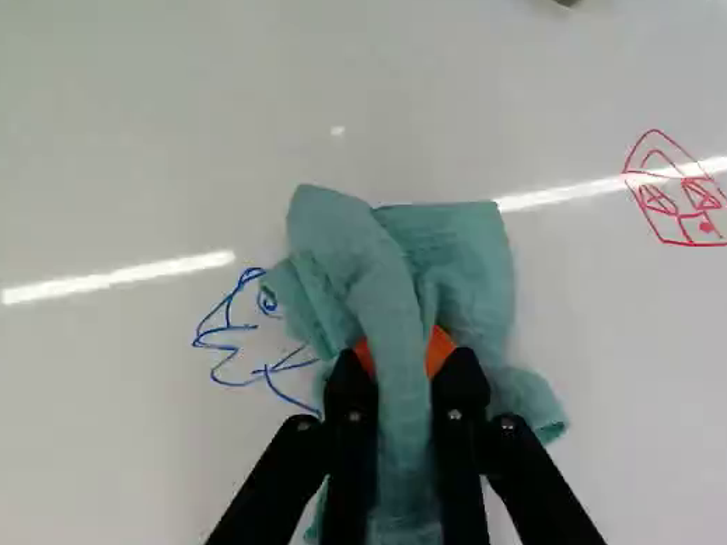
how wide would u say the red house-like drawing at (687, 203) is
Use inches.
Something like 3.7 in.
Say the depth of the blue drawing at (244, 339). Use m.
Roughly 0.216 m.
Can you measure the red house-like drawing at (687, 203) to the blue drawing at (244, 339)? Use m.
Roughly 0.324 m.
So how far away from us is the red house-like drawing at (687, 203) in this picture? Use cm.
Approximately 24.0 cm.
